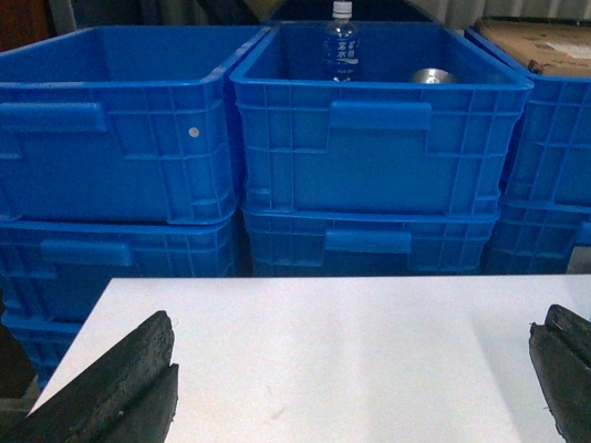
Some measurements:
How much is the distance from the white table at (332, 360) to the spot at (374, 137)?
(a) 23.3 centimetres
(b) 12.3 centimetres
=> (a) 23.3 centimetres
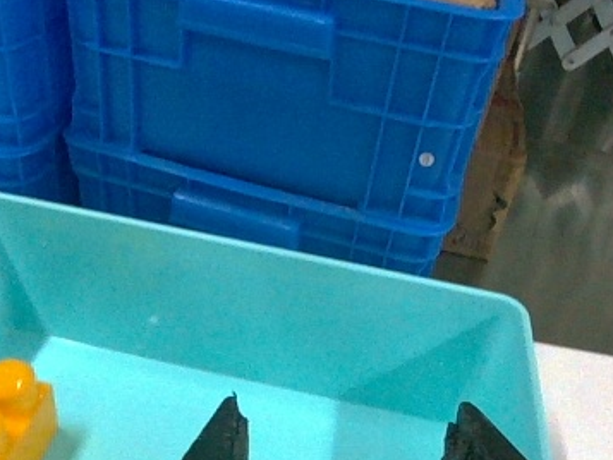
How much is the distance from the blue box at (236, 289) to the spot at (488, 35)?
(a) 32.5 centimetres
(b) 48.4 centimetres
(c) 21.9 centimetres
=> (c) 21.9 centimetres
